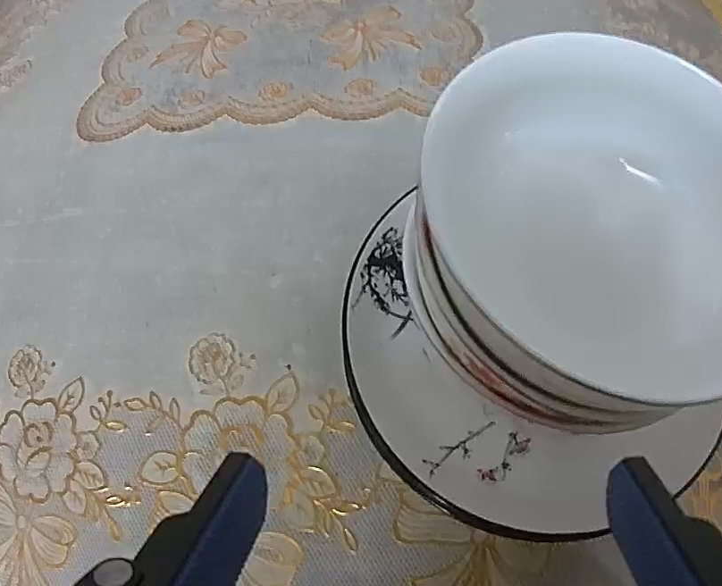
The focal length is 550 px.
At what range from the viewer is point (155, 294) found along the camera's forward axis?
28.6 centimetres

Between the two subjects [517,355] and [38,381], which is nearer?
[517,355]

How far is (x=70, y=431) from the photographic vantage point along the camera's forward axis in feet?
0.827

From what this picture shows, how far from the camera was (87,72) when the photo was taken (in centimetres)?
38.6

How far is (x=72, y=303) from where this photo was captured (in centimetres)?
28.6

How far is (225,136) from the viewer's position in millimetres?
339

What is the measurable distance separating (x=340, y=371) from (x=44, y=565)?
0.616ft

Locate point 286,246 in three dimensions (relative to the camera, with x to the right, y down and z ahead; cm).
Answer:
(-4.1, -2.6, 29.7)

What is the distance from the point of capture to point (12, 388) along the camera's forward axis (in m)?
0.264

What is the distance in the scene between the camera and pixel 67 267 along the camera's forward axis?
0.298 meters

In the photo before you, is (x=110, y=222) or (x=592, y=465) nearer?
(x=592, y=465)

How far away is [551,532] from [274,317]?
0.168 m

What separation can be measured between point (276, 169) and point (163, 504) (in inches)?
7.81

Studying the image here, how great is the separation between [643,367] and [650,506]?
0.146 ft

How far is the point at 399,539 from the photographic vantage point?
224mm

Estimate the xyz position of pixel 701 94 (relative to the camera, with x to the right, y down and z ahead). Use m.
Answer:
(0.113, -0.070, 0.151)

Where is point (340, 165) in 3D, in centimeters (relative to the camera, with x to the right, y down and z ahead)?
(-1.3, -7.6, 32.2)

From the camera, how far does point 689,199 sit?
0.500ft

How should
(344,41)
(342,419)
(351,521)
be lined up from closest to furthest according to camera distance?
(351,521)
(342,419)
(344,41)

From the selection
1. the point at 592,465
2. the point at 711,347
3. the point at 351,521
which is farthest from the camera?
the point at 351,521

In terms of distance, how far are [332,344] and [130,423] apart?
11.2cm

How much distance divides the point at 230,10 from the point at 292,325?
30.0 centimetres
